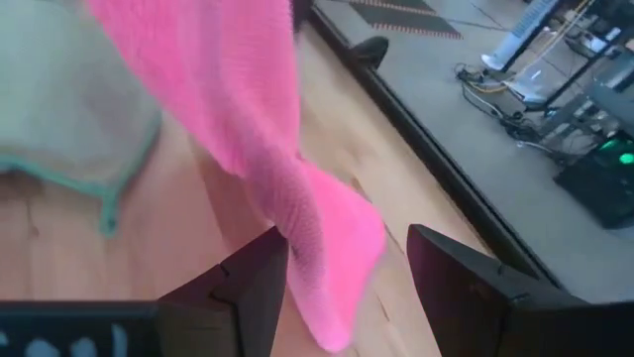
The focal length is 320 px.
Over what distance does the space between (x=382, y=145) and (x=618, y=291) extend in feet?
6.812

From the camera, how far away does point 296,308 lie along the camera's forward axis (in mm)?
199

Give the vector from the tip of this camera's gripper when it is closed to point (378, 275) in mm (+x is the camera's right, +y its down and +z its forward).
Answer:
(33, 50, 126)

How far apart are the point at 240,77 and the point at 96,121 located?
6.62 inches

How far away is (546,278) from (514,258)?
27 mm

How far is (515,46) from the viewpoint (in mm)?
2912

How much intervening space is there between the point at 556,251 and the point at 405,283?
1911mm

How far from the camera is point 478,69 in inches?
118.69

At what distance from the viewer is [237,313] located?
6.0 cm

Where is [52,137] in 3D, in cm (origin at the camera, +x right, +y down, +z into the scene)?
(-16.1, -2.6, 19.2)

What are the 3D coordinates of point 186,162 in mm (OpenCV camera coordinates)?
(-100, -14, 242)

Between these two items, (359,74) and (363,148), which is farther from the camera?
(359,74)

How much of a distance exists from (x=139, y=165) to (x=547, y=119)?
3.085 metres

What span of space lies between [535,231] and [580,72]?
4.902 ft

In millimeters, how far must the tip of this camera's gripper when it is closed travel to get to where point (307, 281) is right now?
22

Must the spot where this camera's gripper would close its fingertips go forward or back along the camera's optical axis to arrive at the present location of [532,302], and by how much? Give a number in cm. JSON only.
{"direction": "back", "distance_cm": 5.2}

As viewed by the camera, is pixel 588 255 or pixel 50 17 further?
pixel 588 255

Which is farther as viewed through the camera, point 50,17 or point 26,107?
point 50,17

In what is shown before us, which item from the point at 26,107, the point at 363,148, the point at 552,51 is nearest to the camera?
the point at 26,107

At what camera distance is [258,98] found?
0.100 metres

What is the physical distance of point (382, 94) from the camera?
38.6cm

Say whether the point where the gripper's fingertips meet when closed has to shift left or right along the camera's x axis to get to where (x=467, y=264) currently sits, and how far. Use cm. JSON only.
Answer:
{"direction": "right", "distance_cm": 2.4}

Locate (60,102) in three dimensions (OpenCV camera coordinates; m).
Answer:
(-0.165, -0.050, 0.203)

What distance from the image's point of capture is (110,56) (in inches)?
9.42

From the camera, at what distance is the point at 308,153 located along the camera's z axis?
0.968ft

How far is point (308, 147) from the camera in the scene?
30.0cm

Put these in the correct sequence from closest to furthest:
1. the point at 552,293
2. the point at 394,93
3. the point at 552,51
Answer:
1. the point at 552,293
2. the point at 394,93
3. the point at 552,51
